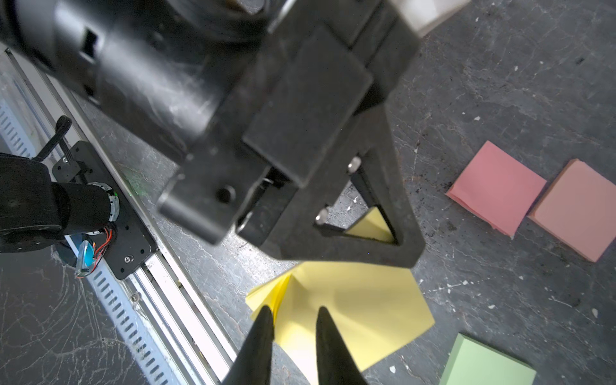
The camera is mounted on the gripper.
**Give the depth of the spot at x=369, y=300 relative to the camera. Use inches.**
4.5 in

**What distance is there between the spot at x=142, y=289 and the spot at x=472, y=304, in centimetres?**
43.0 cm

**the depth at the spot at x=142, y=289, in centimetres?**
30.7 cm

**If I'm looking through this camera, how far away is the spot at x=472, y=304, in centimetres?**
25.6 cm

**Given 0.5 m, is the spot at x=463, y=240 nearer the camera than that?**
yes

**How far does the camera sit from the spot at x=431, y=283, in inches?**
10.3 in

